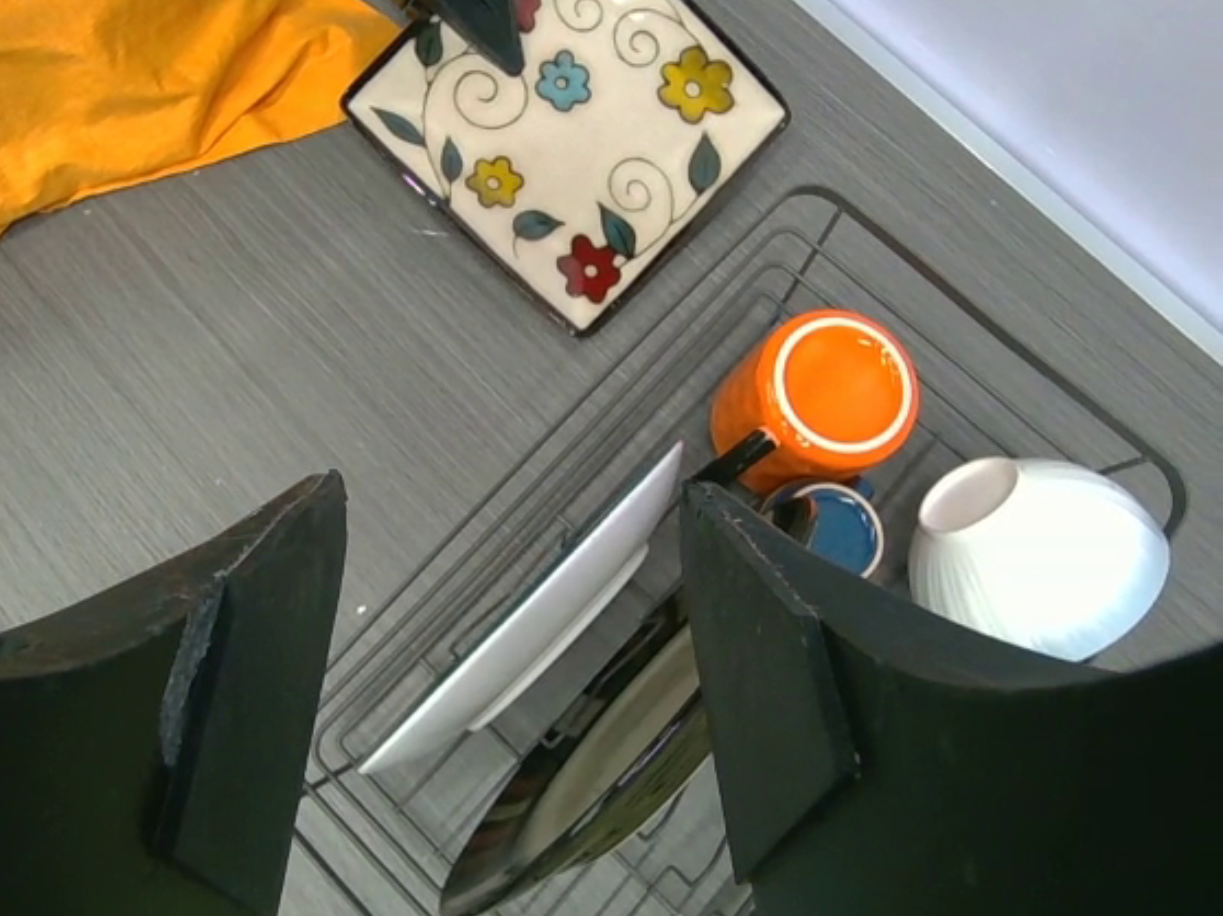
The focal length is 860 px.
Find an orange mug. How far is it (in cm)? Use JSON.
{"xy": [820, 402], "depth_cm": 42.0}
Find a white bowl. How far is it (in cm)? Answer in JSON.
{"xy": [1035, 551], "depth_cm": 39.0}
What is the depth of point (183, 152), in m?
0.55
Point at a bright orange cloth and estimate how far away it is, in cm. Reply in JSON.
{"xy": [75, 47], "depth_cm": 47.4}
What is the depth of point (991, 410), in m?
0.54
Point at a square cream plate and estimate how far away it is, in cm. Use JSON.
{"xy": [577, 165], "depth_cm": 54.5}
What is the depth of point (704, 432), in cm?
52.4
